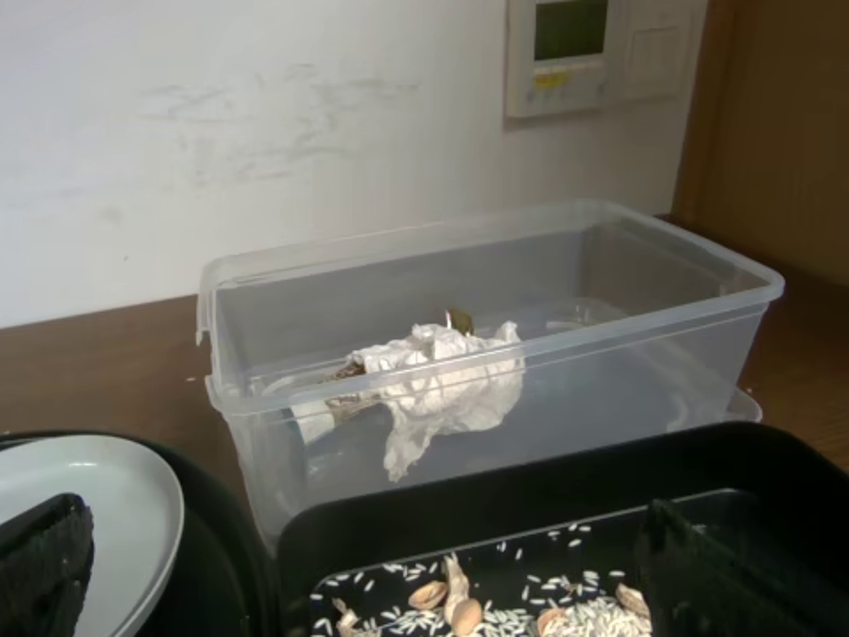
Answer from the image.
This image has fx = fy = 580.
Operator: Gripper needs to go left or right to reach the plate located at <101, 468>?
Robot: left
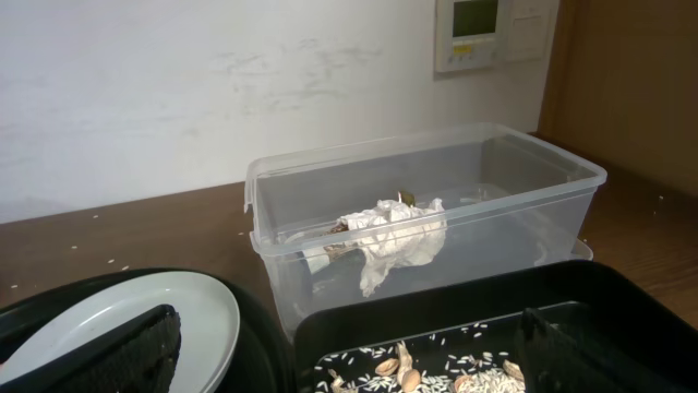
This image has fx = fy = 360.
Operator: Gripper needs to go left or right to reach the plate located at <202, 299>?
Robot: left
